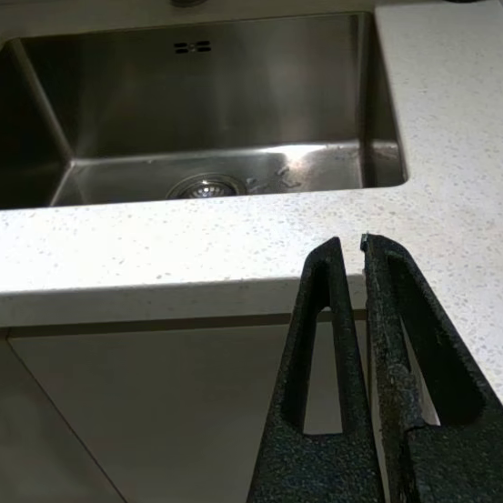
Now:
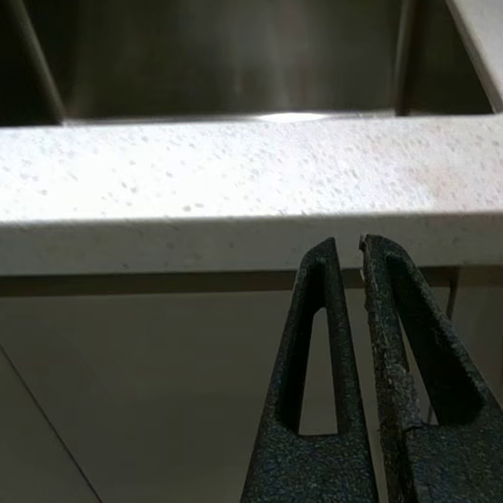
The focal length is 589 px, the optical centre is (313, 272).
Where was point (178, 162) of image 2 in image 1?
[154, 236]
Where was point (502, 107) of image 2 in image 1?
[406, 177]
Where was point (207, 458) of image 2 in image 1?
[197, 451]
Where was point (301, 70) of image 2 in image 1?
[274, 111]
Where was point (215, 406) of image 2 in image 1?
[197, 410]
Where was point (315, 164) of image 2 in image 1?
[254, 235]
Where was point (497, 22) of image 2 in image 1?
[417, 91]
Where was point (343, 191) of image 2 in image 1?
[273, 259]
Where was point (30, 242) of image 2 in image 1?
[48, 303]
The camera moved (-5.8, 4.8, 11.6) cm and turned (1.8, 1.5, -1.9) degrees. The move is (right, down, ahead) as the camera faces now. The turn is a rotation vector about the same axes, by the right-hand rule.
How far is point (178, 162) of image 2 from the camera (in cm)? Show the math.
Match in image 1: (154, 236)
Lens distortion: small
With the camera's turn undone = (154, 236) rotated by (-1.8, -1.5, 1.9) degrees = (139, 249)
Disparity in y = 249 − 162 = 87 px
Pixels from centre = 249 − 272 = -23 px
Depth = (focal length × move down − pixels from centre × move ahead) ÷ disparity = (589 × 4.8 − (-23) × 11.6) ÷ 87 = (2827.2 − (-266.8)) ÷ 87 = 3094 ÷ 87 = 35.6 cm
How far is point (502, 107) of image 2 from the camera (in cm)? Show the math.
Match in image 1: (406, 177)
Lens distortion: small
With the camera's turn undone = (406, 177) rotated by (-1.8, -1.5, 1.9) degrees = (393, 199)
Disparity in x = 393 − 502 = -109 px
Pixels from centre = 393 − 313 = 80 px
Depth = (focal length × move right − pixels from centre × move ahead) ÷ disparity = (589 × (-5.8) − 80 × 11.6) ÷ (-109) = (-3416.2 − 928) ÷ (-109) = -4344.2 ÷ (-109) = 39.9 cm
